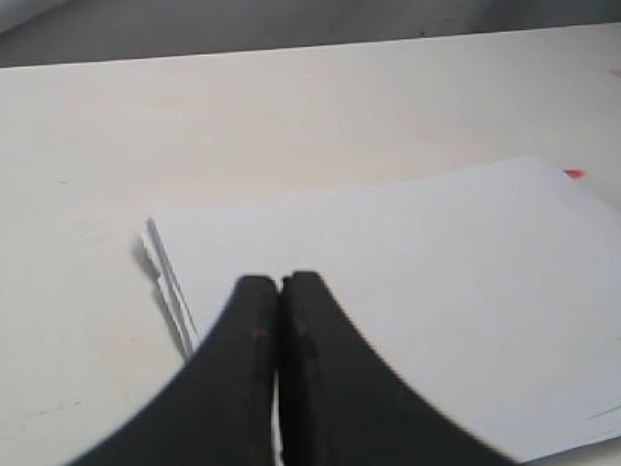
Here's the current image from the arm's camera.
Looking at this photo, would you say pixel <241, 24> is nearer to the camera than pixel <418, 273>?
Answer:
no
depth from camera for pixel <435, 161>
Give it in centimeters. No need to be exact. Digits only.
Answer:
59
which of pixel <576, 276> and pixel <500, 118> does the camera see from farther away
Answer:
pixel <500, 118>
